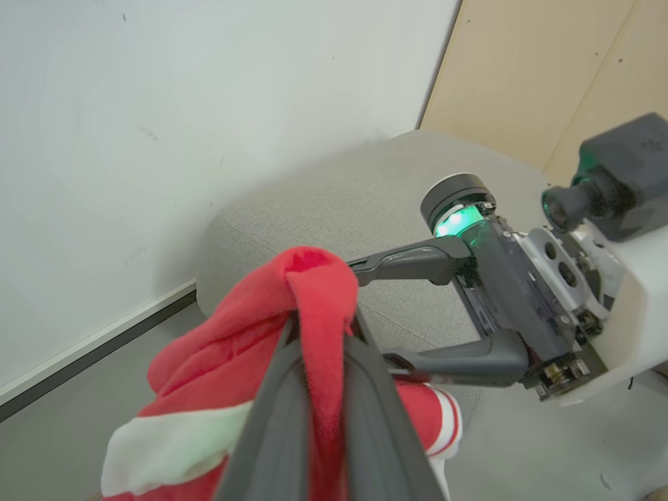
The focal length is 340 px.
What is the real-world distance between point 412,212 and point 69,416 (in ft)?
2.45

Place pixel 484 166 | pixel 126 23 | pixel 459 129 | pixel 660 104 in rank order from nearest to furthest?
pixel 126 23
pixel 484 166
pixel 660 104
pixel 459 129

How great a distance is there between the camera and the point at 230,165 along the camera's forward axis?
0.76m

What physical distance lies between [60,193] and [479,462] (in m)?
0.90

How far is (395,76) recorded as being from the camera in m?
1.30

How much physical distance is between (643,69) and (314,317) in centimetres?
168.7

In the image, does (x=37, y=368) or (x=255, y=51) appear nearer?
(x=37, y=368)

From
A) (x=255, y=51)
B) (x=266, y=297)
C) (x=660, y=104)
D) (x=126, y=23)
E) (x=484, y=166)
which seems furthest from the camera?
(x=660, y=104)

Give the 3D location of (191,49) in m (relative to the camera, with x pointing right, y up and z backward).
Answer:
(-0.240, 0.340, -0.568)

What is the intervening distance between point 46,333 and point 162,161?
367 millimetres

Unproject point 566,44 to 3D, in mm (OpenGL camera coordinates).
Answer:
(879, 783, -1324)

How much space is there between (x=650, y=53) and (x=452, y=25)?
2.486 feet

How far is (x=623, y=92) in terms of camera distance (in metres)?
1.26

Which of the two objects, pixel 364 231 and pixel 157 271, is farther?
pixel 157 271

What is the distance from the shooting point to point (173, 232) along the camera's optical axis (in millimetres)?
708

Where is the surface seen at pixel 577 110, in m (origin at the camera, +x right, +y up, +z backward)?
(0.956, 0.548, -1.374)

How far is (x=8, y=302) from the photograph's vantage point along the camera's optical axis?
0.48 metres

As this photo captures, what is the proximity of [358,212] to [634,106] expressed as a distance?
1.29m

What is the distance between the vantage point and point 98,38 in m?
0.45

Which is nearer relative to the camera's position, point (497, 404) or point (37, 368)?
point (37, 368)

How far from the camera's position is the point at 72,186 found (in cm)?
49.4

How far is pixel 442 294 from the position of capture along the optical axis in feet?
1.72

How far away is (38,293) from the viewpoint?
51.2cm
